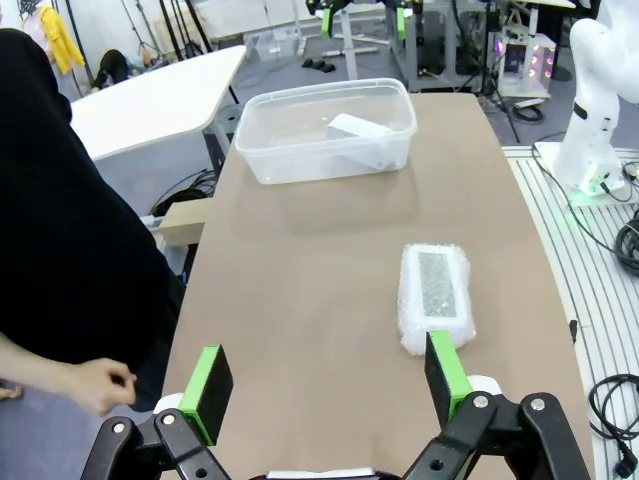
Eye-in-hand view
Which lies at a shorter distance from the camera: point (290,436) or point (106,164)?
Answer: point (290,436)
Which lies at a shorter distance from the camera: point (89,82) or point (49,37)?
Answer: point (49,37)
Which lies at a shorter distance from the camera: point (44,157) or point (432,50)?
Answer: point (44,157)
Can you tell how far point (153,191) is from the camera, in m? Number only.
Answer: 2.23
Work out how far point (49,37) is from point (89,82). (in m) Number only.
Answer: 0.90
